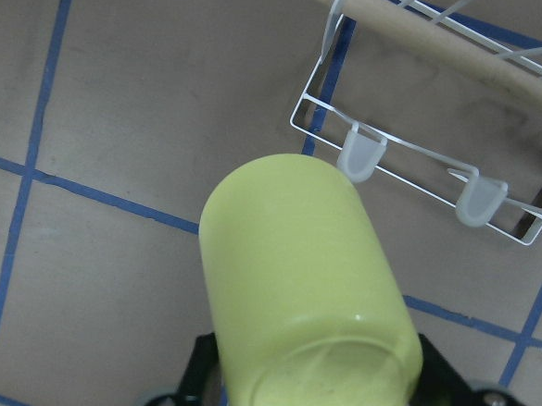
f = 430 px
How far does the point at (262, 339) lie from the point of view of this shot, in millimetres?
Around 120 millimetres.
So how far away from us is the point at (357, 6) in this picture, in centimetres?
About 19.5 centimetres from the camera.
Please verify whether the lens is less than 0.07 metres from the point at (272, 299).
no
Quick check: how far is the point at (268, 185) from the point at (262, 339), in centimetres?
roughly 5.8 centimetres
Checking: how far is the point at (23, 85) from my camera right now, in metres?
That's 0.389 metres.
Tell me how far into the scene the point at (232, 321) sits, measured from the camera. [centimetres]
It's roughly 13.1 centimetres from the lens.
